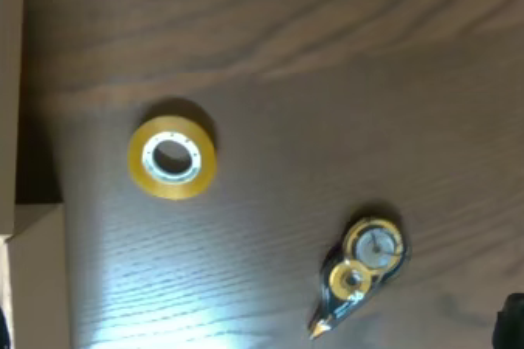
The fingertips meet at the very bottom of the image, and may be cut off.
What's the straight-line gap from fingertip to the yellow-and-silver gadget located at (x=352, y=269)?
10.4 inches.
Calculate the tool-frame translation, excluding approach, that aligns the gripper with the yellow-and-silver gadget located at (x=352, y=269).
2.8 inches to the right; 5.7 inches down.
